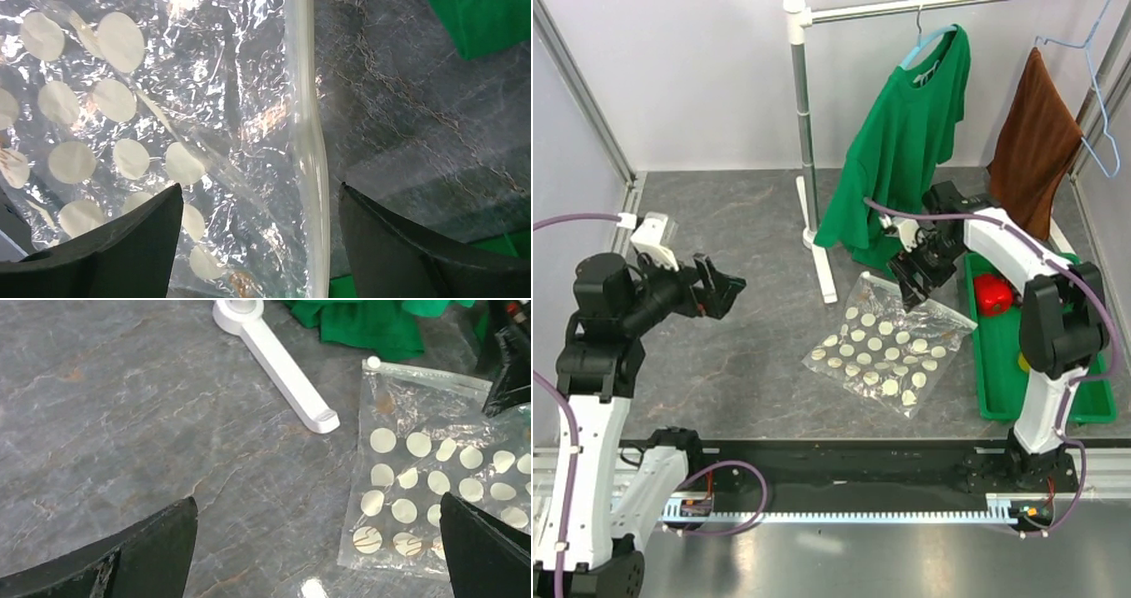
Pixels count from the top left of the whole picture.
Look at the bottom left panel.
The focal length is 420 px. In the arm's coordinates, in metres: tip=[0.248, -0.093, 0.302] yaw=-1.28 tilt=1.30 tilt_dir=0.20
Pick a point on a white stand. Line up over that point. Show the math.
White stand: pixel (278, 366)
Spot straight below the gripper: (235, 588)
Offset right in the picture ≈ 0.029 m
Offset up in the picture ≈ 0.245 m
Picture right, in the arm's axes = (cos(yaw), sin(yaw)) = (cos(-1.28), sin(-1.28)) = (0.287, -0.958)
Picture up, in the arm's axes = (-sin(yaw), cos(yaw)) = (0.958, 0.287)
Move = offset right × picture right + offset up × picture up = 0.029 × (0.287, -0.958) + 0.245 × (0.958, 0.287) = (0.243, 0.043) m
Goal = tip + move = (0.248, -0.093) + (0.243, 0.043) = (0.491, -0.050) m
Length of the move = √(0.243² + 0.043²) = 0.247 m
Lined up to begin with (within 0.02 m)? 0.247 ≥ 0.02, so no
